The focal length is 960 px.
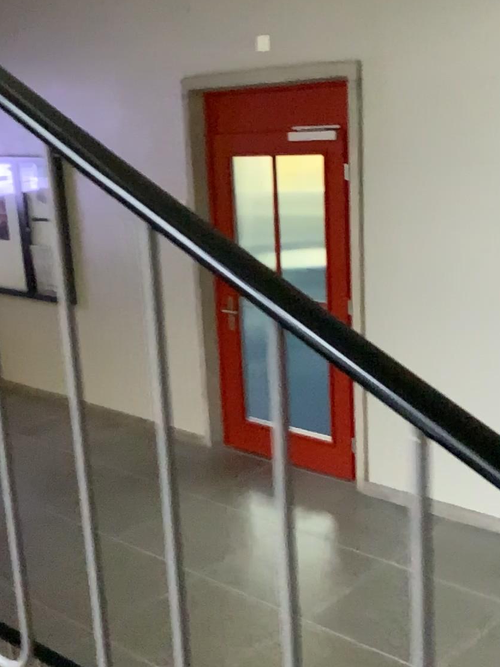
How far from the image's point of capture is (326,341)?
81 cm

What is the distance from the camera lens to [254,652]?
387 centimetres

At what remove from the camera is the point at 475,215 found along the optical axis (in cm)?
491

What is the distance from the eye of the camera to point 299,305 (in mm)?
840

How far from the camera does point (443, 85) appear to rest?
4890 millimetres

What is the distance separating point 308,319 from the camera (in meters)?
0.84

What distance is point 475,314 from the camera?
16.4 feet
